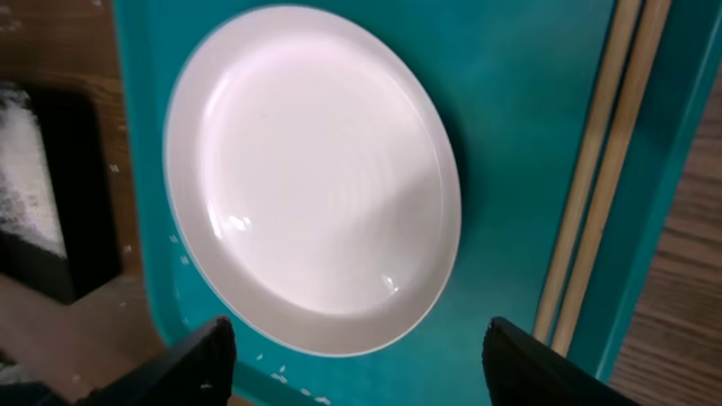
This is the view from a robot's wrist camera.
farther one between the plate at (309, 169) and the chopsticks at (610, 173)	plate
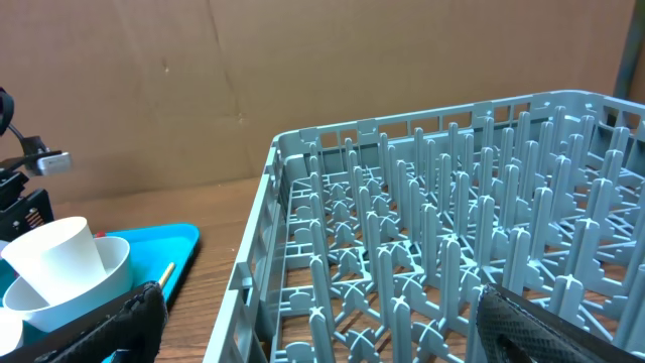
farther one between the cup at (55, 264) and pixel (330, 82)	pixel (330, 82)
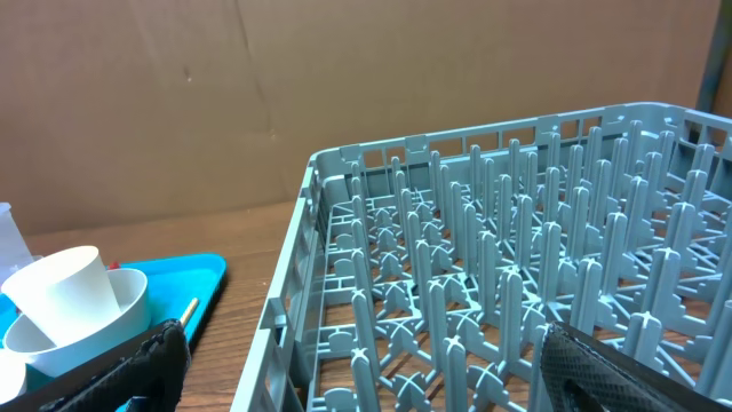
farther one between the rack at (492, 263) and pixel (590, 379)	rack at (492, 263)
